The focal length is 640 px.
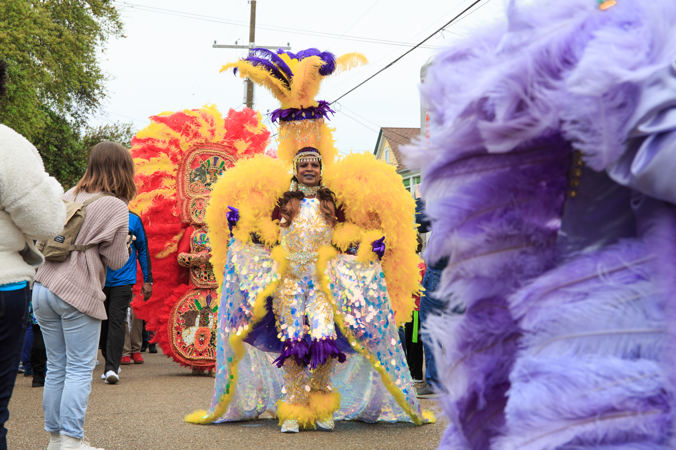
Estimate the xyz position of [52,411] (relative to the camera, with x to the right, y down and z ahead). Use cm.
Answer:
(-151, 99, 339)

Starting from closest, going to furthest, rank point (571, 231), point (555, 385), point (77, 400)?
1. point (555, 385)
2. point (571, 231)
3. point (77, 400)

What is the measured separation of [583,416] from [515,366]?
20 cm

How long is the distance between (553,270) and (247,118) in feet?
22.3

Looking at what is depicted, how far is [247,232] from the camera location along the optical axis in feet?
15.6

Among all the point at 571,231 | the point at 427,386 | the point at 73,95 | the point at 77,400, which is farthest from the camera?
the point at 73,95

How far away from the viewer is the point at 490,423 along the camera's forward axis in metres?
1.66

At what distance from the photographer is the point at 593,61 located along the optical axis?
130 cm

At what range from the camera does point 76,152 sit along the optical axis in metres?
25.5

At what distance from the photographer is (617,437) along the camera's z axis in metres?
1.25

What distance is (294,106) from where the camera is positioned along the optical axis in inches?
191

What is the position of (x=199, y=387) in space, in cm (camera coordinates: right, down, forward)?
(-136, 160, 627)

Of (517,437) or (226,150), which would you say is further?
(226,150)

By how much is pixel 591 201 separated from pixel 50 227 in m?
2.17

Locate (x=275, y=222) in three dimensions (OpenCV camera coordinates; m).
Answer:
(-0.47, -0.02, 4.82)

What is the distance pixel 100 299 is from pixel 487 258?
8.18ft

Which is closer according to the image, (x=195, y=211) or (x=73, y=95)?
(x=195, y=211)

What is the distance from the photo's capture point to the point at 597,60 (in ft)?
4.26

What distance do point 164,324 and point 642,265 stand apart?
6.65 meters

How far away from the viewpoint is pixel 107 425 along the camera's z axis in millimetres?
4422

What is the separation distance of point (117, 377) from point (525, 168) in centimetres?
571

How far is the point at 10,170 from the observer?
254 centimetres

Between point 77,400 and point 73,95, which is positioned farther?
point 73,95
